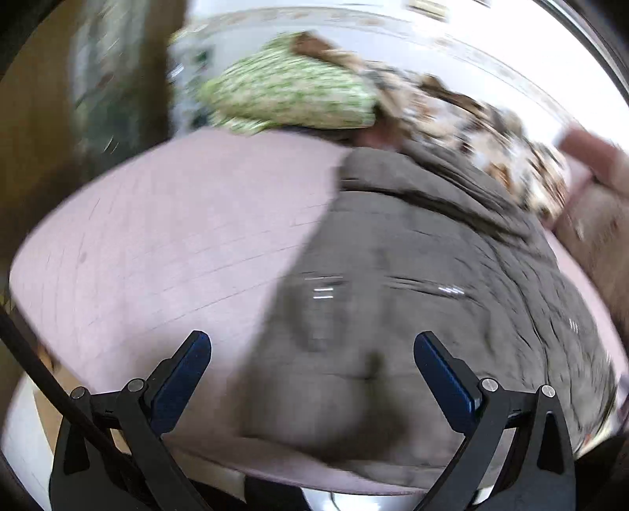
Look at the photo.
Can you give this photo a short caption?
Jacket laid out on a bed
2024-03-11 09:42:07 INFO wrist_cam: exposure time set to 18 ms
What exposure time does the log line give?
18 ms
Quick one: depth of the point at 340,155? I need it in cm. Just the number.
58.8
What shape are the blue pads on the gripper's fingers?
They are flat and roughly rectangular.
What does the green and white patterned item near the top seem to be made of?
It seems to be made of soft fabric.
